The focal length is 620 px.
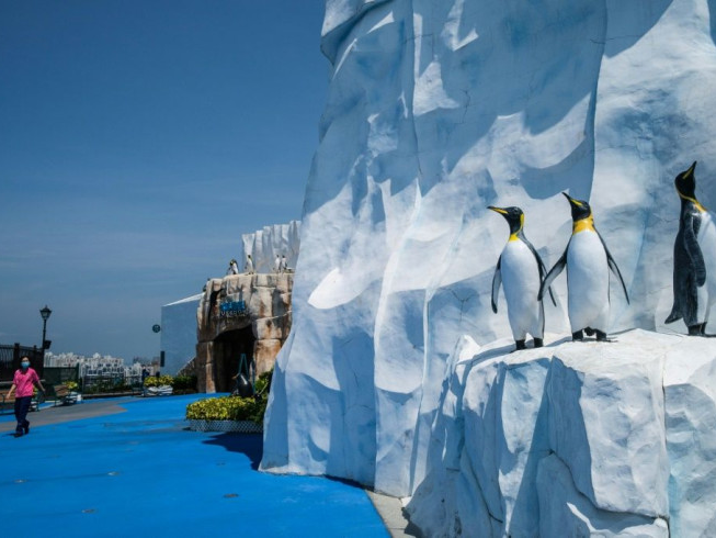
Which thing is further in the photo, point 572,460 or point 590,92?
point 590,92

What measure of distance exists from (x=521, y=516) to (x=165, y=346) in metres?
27.8

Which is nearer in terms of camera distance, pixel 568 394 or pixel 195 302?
pixel 568 394

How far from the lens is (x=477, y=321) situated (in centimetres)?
606

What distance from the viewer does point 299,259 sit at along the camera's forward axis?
27.9 ft

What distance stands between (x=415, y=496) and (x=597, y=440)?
271 cm

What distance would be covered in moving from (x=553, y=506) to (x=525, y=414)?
1.87 feet

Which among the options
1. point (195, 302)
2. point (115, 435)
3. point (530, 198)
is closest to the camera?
point (530, 198)

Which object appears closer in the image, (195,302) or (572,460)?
(572,460)

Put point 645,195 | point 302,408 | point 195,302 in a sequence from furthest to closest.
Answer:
point 195,302 → point 302,408 → point 645,195

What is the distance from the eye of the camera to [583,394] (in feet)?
10.5

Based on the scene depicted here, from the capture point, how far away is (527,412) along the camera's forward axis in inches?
146

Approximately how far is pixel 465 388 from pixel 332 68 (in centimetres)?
591

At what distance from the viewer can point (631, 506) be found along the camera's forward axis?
294 centimetres

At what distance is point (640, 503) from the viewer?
2936 millimetres

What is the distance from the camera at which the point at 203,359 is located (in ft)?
74.2

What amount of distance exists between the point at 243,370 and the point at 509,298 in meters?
10.1

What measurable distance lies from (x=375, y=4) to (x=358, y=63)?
0.75 meters

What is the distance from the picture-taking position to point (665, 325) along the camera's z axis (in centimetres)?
487

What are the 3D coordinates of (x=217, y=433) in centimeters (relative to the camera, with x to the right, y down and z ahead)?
(-265, 310, 1183)

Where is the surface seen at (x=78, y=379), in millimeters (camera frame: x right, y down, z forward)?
(-10853, 4279, 24429)

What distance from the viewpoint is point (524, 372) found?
12.4ft

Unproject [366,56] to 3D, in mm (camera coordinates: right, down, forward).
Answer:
(114, -2745, 8062)
